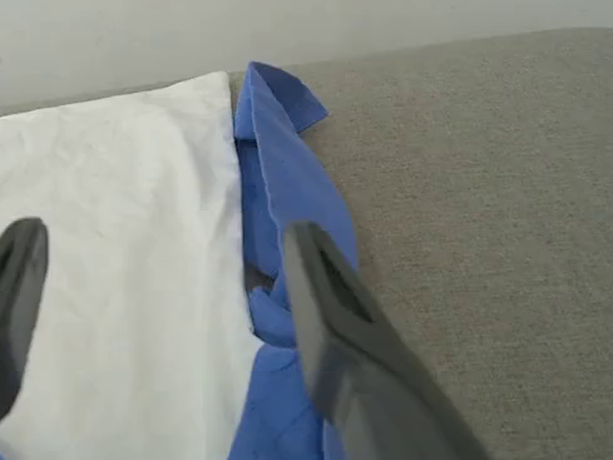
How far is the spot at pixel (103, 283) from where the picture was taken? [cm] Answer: 27.6 cm
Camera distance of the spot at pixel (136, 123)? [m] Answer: 0.388 m
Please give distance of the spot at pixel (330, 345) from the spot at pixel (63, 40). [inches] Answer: 22.0 in
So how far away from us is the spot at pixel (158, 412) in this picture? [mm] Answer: 234 mm
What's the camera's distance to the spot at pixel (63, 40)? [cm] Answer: 55.6 cm
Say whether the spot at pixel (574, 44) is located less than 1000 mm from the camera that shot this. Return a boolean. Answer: True
